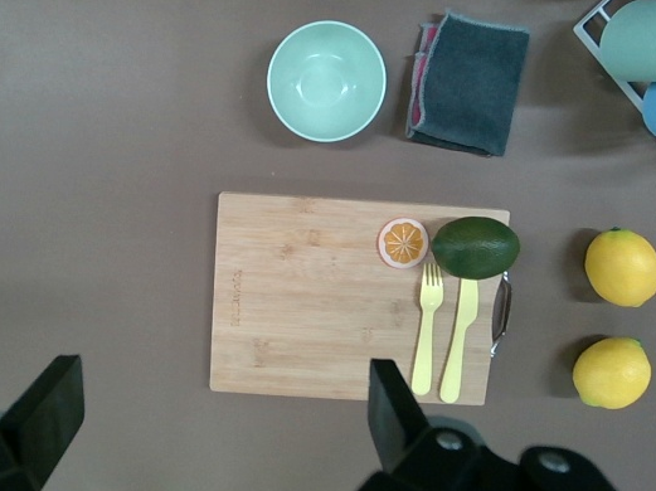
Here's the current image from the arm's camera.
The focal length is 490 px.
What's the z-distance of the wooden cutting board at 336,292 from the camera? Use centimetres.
55.9 cm
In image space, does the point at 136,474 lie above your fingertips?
no
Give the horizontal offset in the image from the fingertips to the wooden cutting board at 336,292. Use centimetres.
10.0 cm to the right
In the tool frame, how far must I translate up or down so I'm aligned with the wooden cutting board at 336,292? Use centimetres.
9.9 cm down
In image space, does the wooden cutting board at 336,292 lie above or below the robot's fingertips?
above
